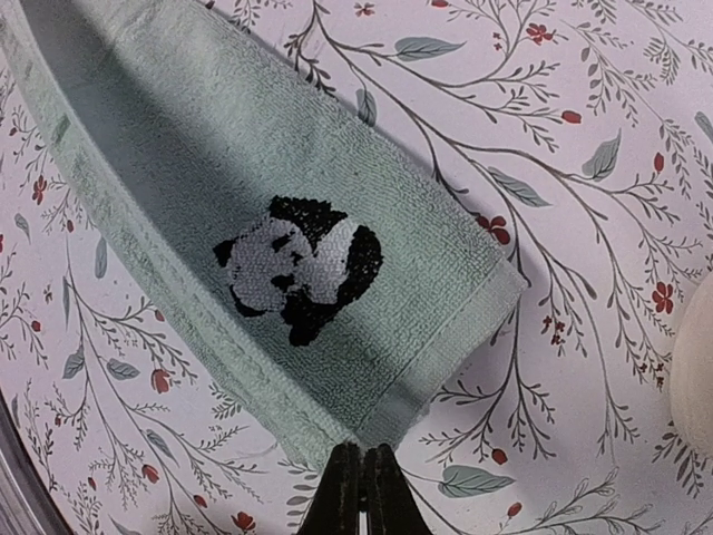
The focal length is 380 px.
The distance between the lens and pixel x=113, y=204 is 160 millimetres.
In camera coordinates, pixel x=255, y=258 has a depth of 146 millimetres.
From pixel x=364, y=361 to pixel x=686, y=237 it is 160 millimetres.
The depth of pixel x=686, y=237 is 132 millimetres.
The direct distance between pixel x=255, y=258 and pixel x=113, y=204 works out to 87 millimetres.
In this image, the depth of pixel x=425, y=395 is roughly 135 millimetres.
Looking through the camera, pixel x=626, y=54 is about 140 millimetres away.
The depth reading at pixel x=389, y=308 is 139 millimetres.
